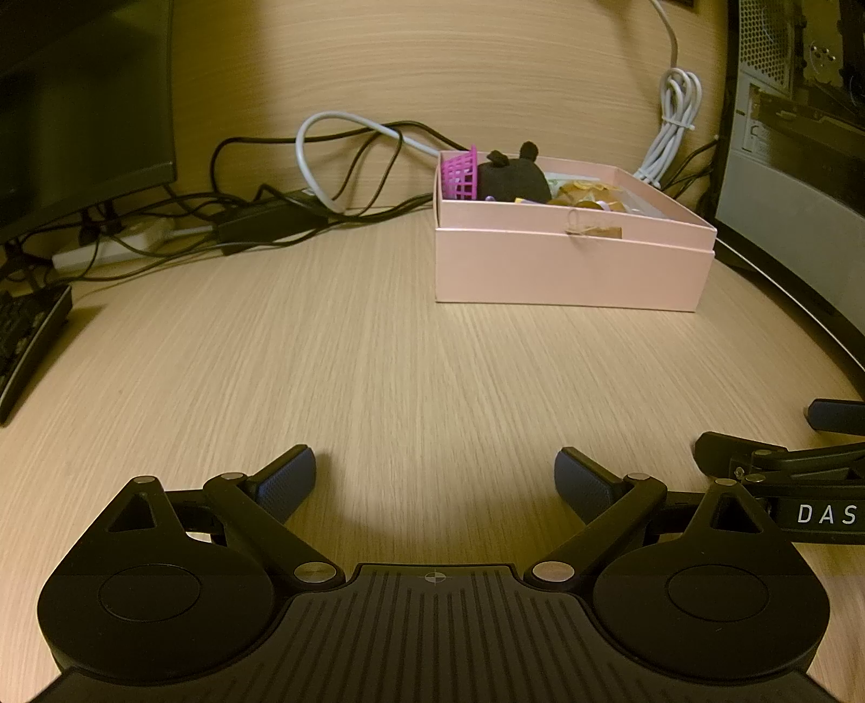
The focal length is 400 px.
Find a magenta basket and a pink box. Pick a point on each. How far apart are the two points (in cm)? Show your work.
Magenta basket: pixel (460, 174), depth ~ 31.8 cm
Pink box: pixel (568, 271), depth ~ 25.3 cm
Gap in the image plane ~ 11.7 cm
Depth gap = 31.8 - 25.3 = 6.5 cm
Distance = sqrt(gap in the image plane**2 + depth gap**2) = sqrt(11.7**2 + 6.5**2) = 13.4 cm
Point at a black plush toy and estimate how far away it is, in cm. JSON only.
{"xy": [512, 176], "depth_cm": 31.7}
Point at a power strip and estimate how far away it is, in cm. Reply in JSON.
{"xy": [109, 249], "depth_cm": 34.5}
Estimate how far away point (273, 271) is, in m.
0.321
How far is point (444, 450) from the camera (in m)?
0.179
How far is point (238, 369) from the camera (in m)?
0.223
